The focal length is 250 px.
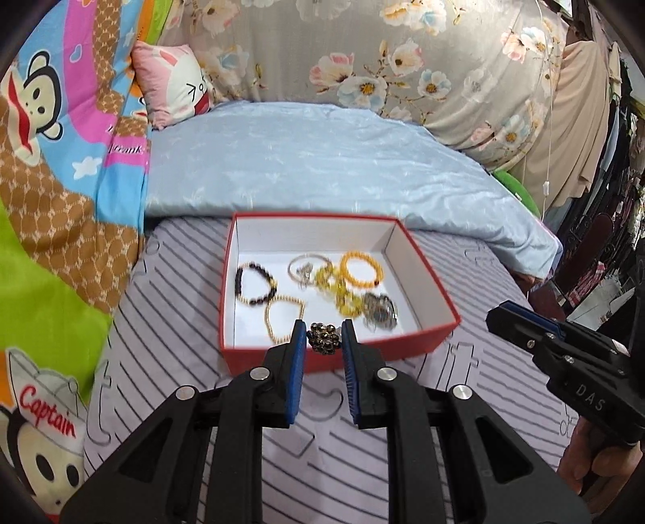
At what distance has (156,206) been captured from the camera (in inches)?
12.93

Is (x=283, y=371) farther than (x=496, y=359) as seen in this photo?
No

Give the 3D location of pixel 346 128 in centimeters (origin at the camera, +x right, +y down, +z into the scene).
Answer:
(8.8, -49.4, 82.3)

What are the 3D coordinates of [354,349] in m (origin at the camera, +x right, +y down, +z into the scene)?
(0.013, 0.035, 0.093)

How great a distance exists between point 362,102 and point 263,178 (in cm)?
83.9

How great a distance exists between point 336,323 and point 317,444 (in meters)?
0.136

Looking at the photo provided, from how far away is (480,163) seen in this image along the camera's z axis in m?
1.050

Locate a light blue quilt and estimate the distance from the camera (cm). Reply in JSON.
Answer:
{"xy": [323, 161], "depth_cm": 52.7}

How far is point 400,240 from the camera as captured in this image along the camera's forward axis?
13.44 inches

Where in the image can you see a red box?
(339, 361)

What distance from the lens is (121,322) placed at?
21.0 cm

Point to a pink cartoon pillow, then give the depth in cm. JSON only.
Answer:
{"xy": [173, 85], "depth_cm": 54.5}

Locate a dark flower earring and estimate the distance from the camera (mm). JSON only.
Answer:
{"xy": [323, 343], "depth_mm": 125}

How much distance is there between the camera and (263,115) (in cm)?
78.5

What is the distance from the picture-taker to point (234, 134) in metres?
0.586

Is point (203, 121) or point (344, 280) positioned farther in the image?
point (203, 121)

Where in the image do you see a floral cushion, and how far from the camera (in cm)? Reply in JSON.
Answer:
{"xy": [403, 61], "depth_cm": 76.8}

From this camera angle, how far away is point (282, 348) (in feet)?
0.318

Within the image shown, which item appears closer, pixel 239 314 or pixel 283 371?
pixel 283 371

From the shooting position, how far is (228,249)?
247 mm

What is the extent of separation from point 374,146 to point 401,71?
0.519 m

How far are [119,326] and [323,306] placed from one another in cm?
24.9
